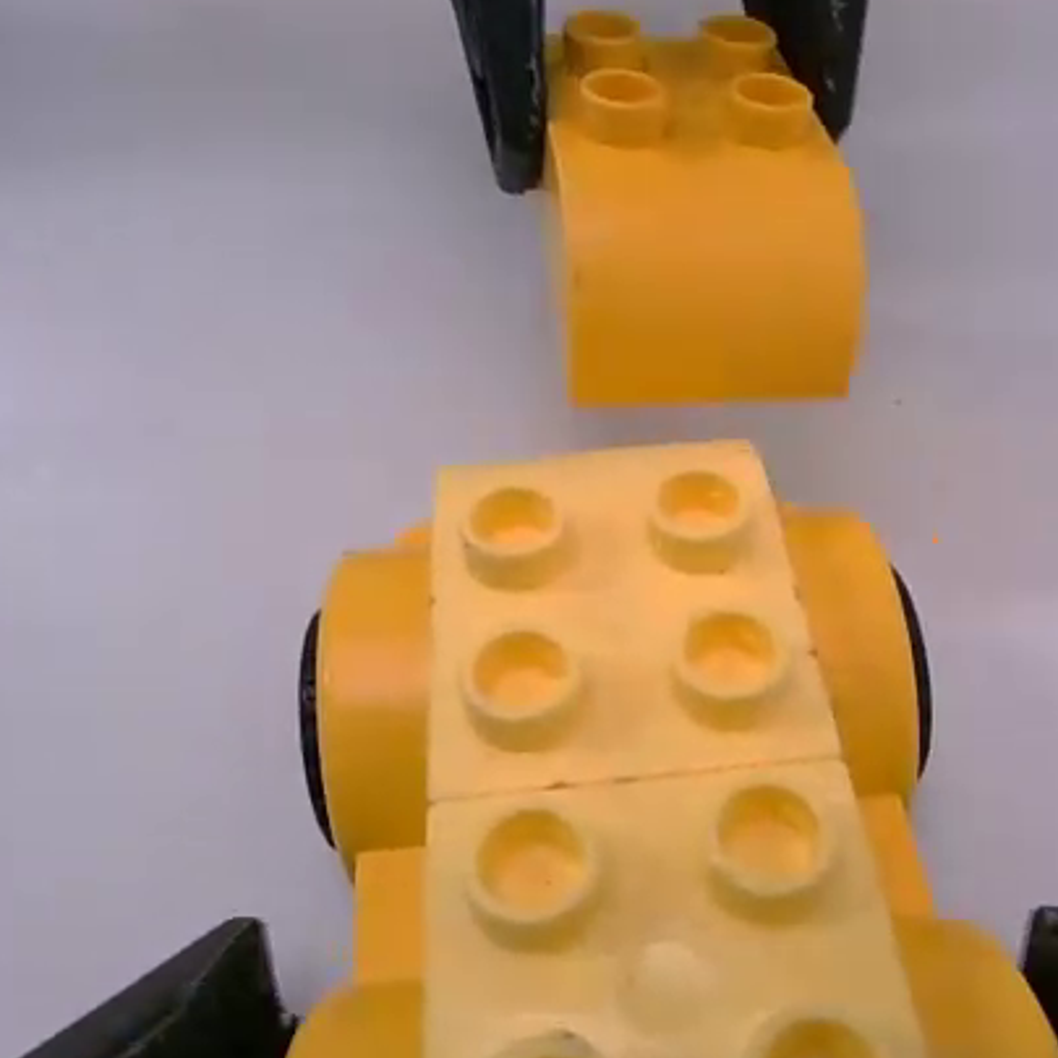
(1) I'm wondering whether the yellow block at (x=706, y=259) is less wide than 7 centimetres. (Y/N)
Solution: Y
